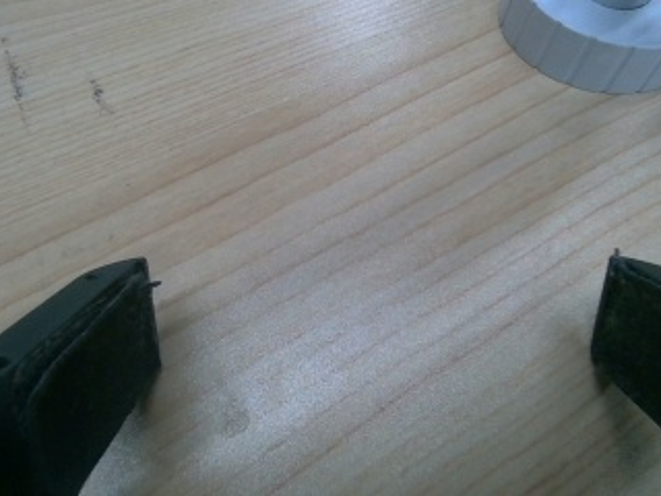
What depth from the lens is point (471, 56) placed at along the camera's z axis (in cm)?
13.5

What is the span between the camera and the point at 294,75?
5.17 inches

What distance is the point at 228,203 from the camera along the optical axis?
112 mm

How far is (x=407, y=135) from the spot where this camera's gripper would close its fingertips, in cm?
4.0

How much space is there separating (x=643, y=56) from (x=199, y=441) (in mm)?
145

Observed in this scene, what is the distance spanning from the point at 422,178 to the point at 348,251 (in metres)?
0.028

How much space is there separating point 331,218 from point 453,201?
31 millimetres

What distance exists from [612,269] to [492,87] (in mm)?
71

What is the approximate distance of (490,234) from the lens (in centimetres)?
10.8

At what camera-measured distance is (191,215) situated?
4.33 inches

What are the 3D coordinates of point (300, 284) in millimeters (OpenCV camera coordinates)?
(-7, 8, 102)

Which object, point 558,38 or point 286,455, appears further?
point 558,38

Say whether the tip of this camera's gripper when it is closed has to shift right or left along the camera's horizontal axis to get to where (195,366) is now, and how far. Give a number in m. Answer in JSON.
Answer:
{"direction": "left", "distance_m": 0.038}

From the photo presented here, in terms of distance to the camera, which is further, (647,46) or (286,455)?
(647,46)

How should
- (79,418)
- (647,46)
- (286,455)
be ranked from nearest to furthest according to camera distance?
(79,418), (286,455), (647,46)

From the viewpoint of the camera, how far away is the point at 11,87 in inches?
5.07

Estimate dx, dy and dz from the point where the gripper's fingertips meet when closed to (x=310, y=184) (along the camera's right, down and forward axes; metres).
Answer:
(-0.014, -0.023, 0.002)

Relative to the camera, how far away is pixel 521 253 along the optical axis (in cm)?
10.6

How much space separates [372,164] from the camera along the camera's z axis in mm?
117

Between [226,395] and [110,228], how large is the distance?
0.166 ft

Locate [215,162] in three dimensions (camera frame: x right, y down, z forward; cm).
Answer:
(-3.0, -2.3, 11.7)

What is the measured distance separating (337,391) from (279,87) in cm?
8.6

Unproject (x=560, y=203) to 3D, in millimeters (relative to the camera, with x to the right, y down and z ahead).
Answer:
(58, -11, 112)

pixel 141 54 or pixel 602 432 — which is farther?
pixel 141 54

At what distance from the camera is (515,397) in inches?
3.59

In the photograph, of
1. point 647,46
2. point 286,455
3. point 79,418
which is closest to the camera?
point 79,418

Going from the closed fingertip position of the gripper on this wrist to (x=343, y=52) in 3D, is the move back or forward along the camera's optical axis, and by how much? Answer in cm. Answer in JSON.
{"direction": "forward", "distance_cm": 2.3}
